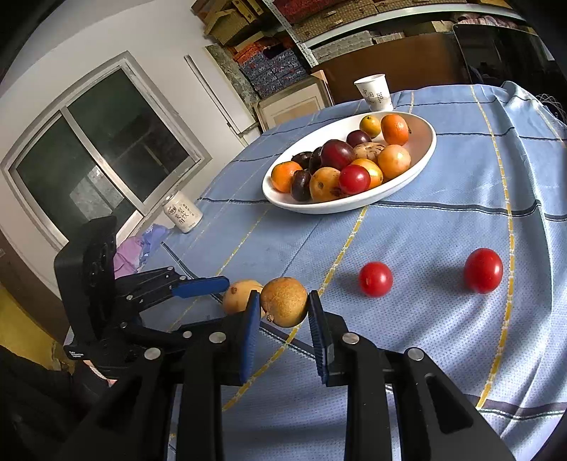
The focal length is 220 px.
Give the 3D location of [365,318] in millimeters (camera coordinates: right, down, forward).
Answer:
(60, 57, 148)

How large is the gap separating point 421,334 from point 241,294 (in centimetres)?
14.9

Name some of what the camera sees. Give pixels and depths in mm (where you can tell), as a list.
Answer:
- white oval bowl [422, 153]
- tan round fruit [241, 294]: 188 mm
- paper cup [376, 93]: 347 mm
- small brown-orange fruit [285, 301]: 112 mm
- white drink can [183, 211]: 436 mm

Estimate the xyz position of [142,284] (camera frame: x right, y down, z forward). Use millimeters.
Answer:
(-151, 45, 194)

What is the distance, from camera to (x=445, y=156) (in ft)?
0.672

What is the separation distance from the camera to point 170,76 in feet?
3.422

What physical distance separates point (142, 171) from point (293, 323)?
1.531m

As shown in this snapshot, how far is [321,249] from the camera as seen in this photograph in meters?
0.219

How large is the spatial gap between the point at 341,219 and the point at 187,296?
0.184m

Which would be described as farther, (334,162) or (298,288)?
(334,162)

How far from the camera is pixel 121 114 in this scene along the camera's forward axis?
0.976 m

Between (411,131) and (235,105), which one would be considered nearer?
(411,131)

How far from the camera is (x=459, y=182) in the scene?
171mm

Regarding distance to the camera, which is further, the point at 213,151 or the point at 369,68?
the point at 213,151

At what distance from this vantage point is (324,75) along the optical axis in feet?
3.419

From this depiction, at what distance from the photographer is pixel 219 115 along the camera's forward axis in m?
1.375

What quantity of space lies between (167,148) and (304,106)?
0.984 meters

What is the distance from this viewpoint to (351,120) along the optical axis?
0.343 meters
